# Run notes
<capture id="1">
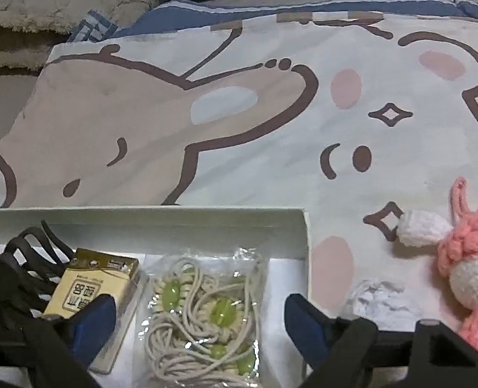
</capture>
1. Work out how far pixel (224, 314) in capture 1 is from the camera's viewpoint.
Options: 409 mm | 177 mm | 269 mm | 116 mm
177 mm
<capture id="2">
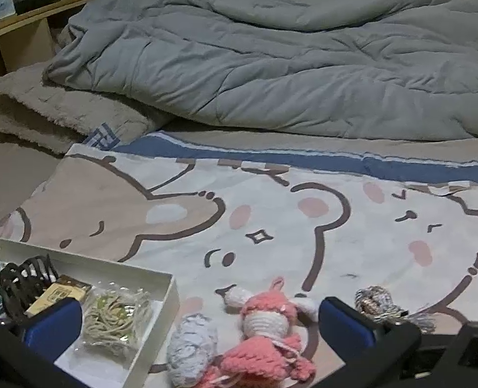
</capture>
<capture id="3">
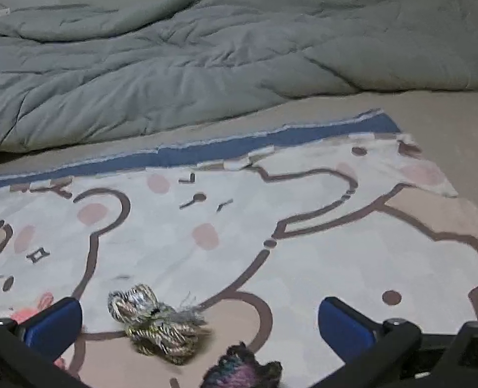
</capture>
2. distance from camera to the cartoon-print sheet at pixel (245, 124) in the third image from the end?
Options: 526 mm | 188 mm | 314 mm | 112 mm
314 mm
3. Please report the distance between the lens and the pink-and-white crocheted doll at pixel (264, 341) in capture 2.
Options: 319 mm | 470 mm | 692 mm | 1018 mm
319 mm
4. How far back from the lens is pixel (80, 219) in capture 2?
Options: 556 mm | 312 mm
556 mm
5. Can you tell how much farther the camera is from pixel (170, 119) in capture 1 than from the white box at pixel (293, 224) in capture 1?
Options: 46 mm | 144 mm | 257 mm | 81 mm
144 mm
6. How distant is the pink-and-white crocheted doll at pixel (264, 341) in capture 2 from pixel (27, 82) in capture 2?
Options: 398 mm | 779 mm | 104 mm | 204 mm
779 mm
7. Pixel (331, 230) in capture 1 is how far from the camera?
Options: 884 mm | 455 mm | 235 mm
235 mm
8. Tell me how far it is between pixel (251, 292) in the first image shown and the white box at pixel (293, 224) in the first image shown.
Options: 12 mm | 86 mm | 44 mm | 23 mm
44 mm
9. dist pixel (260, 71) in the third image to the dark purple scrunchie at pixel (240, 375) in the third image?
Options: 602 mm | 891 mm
602 mm
